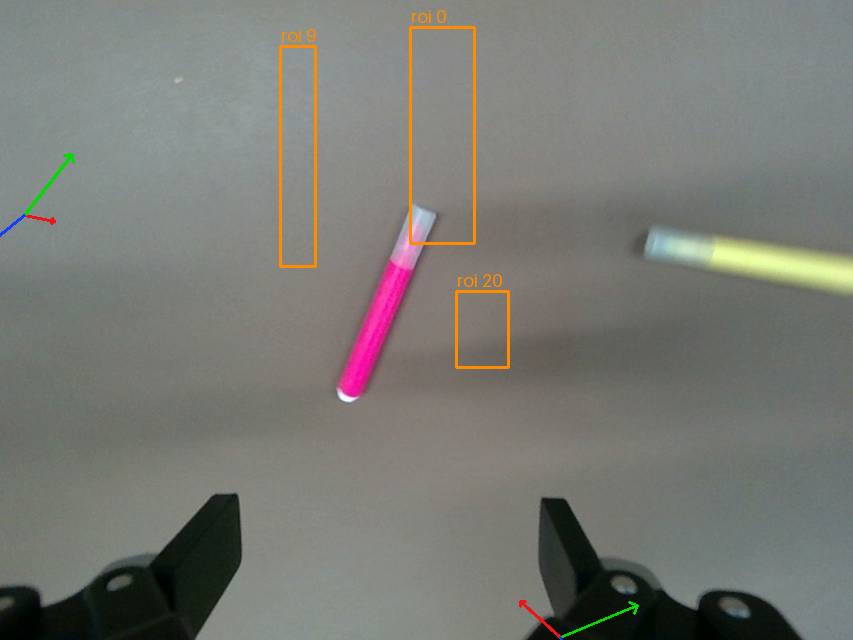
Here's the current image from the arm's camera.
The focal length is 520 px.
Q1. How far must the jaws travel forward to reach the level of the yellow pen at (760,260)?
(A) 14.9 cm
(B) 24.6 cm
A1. (A) 14.9 cm

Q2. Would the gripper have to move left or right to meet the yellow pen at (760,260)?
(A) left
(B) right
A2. (B) right

